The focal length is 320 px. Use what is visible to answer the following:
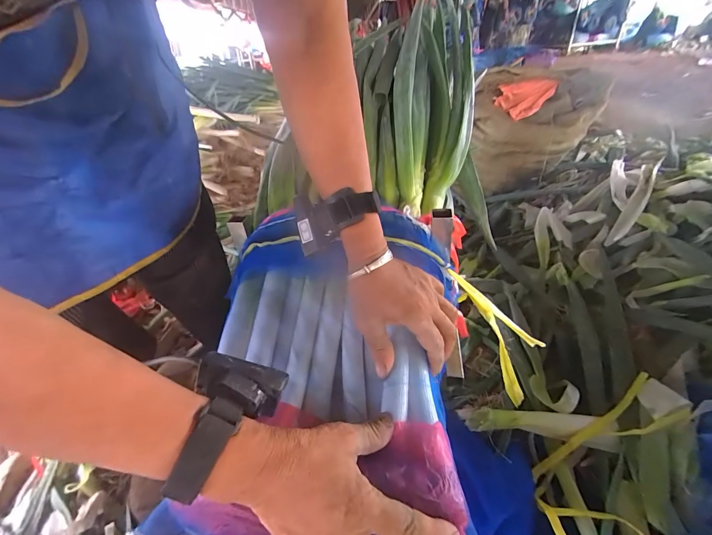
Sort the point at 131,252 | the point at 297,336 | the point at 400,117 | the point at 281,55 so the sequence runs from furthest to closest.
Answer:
the point at 400,117
the point at 131,252
the point at 297,336
the point at 281,55

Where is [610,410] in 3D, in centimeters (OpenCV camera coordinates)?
(42.7, 24.0, 54.1)

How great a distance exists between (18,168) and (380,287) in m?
0.376

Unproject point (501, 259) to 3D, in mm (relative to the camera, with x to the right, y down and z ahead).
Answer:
(417, -22, 931)

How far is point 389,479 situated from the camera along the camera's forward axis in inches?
10.12

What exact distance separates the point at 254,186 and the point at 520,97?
93.5 cm

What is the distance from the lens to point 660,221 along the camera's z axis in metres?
0.765

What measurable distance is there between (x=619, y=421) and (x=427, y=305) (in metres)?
0.460

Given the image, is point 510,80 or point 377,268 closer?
point 377,268

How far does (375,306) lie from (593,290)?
26.63 inches

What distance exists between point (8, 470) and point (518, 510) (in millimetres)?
844

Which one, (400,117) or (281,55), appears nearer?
(281,55)

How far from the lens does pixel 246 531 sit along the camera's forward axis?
0.855 feet

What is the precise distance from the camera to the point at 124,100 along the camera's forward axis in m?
0.376

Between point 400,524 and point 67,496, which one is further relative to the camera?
point 67,496

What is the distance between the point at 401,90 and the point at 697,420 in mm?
690

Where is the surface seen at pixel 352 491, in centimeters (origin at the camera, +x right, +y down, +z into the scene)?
(-0.3, 15.6, 22.4)

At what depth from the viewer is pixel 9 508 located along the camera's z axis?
540 mm

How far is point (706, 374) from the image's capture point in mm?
547

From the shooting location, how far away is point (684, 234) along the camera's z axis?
74.8 centimetres

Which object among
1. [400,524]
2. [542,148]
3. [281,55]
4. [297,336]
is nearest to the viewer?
[400,524]

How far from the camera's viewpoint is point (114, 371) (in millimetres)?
203

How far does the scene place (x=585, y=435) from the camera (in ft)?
1.649
